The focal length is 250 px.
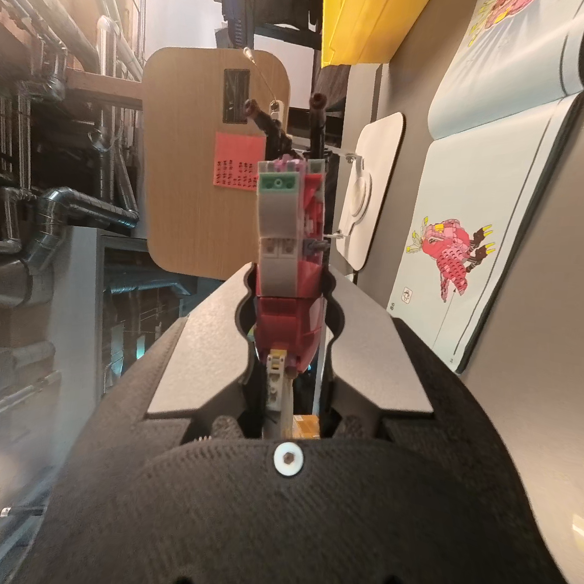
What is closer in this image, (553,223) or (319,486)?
(319,486)

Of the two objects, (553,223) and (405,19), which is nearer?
(553,223)

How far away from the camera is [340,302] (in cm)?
10.2

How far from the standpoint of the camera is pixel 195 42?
413.4 cm

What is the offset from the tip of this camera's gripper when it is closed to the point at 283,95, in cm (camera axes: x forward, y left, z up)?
(20.5, 1.2, 27.1)

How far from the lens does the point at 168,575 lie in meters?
0.037

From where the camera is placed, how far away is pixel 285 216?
0.096 m

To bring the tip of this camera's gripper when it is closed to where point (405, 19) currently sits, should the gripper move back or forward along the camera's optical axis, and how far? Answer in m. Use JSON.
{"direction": "forward", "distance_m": 0.154}

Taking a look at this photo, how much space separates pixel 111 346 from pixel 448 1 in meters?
4.143

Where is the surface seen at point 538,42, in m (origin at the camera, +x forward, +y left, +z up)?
(0.151, -0.152, 0.154)

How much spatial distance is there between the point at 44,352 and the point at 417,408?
3.379 metres

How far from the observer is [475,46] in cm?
20.7

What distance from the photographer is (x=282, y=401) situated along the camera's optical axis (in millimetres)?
101

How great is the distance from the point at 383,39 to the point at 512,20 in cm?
21.6

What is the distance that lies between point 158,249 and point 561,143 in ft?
1.665

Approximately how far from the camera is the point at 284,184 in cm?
9.5

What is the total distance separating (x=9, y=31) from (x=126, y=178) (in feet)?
4.495

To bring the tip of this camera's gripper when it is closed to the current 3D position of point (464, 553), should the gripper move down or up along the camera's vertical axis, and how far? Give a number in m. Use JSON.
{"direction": "down", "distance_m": 0.057}

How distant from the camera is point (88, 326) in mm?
2507

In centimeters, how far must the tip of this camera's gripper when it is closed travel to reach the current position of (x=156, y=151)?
40.4

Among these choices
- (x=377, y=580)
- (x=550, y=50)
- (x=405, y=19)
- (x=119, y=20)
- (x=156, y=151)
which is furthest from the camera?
(x=119, y=20)

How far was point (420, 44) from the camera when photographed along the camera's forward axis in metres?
0.298

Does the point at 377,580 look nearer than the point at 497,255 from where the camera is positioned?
Yes

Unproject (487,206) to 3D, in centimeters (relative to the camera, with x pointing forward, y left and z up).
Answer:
(19.0, -15.1, 6.6)

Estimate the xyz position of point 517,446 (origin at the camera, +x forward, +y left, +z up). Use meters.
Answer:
(0.159, -0.146, -0.100)

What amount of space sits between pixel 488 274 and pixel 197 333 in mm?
209

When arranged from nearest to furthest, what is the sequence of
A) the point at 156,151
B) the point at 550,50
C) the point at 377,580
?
the point at 377,580 < the point at 550,50 < the point at 156,151
